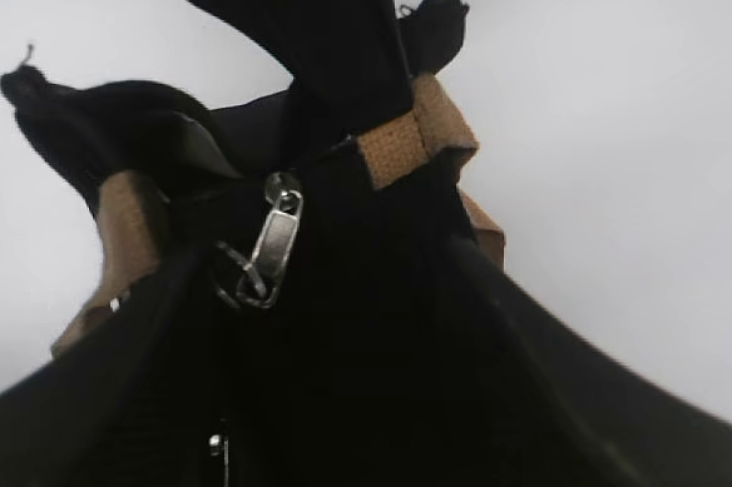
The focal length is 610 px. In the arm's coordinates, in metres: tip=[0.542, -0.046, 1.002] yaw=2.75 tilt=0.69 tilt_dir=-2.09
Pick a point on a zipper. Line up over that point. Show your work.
Zipper: at (275, 238)
Spot straight below the gripper: (314, 299)
Error right in the image ≈ -0.009 m
Error up in the image ≈ 0.015 m
Image right, in the arm's axes = (cos(yaw), sin(yaw)) = (cos(2.75), sin(2.75)) = (-0.924, 0.382)
Image up, in the arm's axes = (-sin(yaw), cos(yaw)) = (-0.382, -0.924)
Move = error right * image right + error up * image up = -0.009 * (-0.924, 0.382) + 0.015 * (-0.382, -0.924) = (0.003, -0.017) m
New position = tip + move = (0.542, -0.046) + (0.003, -0.017) = (0.545, -0.063) m
Distance to move = sqrt(0.003^2 + (-0.017)^2) = 0.017 m
Lined up before the move (within 0.02 m)? 0.017 < 0.02, so yes
